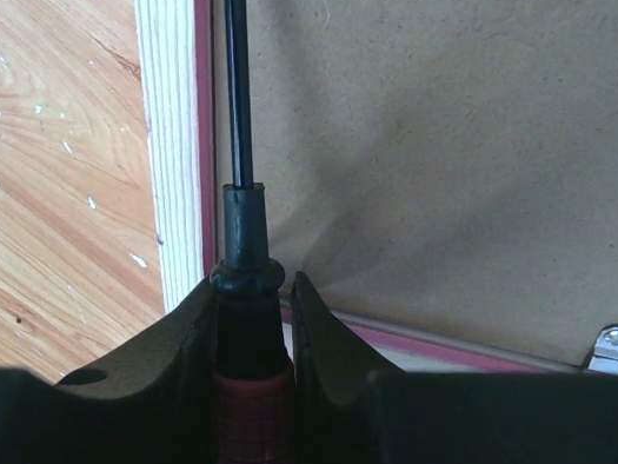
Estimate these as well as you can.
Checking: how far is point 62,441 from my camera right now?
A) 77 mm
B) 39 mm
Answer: B
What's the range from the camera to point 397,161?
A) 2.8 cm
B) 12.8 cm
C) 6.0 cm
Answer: B
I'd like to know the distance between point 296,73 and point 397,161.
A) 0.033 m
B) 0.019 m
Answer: A
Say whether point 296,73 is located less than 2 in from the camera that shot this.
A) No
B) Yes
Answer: A
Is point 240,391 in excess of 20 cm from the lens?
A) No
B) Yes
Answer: A
